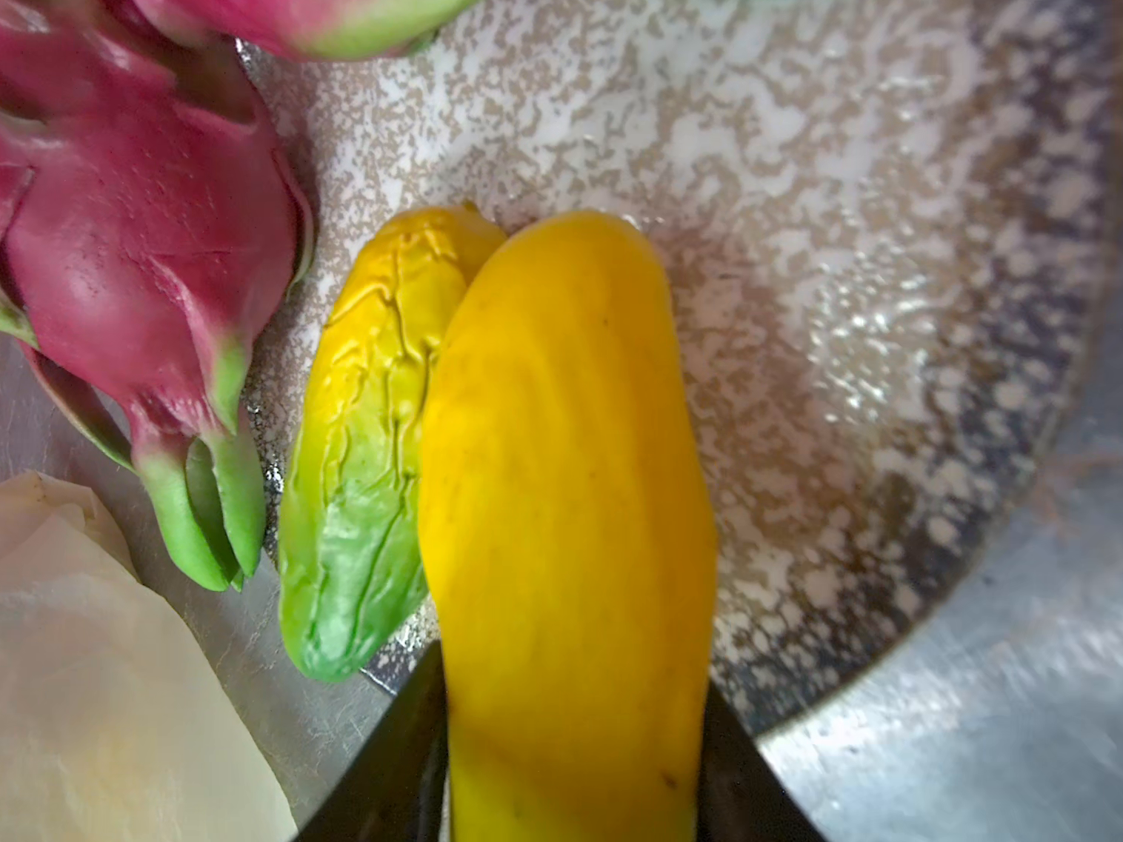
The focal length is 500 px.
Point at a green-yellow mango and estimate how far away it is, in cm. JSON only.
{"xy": [372, 448], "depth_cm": 11.1}
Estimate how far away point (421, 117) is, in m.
0.153
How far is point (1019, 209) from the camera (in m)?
0.081
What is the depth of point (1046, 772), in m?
0.100
